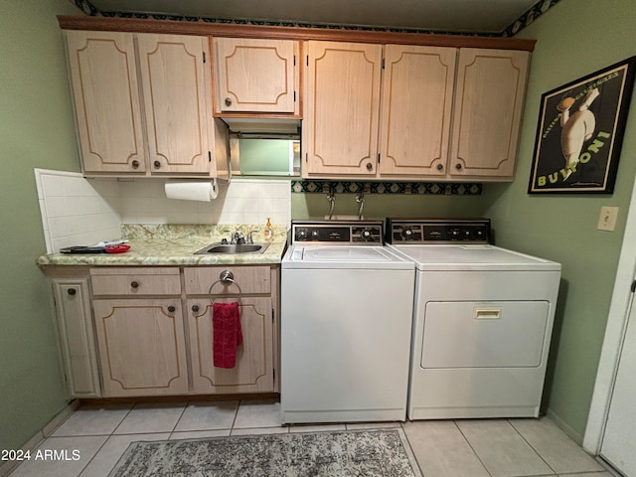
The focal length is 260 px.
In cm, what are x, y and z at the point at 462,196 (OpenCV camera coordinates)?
(120, -35, 212)

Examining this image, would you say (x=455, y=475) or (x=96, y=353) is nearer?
(x=455, y=475)

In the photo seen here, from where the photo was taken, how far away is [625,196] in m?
1.17

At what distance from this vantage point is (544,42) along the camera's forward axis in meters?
1.57

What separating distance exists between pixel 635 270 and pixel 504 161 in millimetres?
922

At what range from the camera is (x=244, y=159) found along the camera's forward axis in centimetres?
199

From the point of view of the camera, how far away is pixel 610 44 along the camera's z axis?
48.3 inches

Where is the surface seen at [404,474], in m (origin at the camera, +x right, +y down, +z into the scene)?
(0.41, 1.11, 1.21)

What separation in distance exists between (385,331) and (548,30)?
6.73 feet

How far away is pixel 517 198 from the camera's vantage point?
177 centimetres

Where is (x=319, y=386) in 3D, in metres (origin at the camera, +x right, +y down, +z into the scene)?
(0.01, 0.82, 1.42)

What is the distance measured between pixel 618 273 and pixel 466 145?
40.6 inches

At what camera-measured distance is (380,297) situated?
4.47ft

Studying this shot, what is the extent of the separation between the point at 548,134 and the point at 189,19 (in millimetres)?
2498

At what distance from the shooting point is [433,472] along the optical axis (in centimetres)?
122

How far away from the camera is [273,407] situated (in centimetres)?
160

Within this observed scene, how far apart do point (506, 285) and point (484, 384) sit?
1.94 ft

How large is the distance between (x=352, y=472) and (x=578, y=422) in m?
1.26

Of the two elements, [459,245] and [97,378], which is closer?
[97,378]

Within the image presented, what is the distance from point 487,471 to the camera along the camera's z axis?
4.05 feet

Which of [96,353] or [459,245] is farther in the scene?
[459,245]
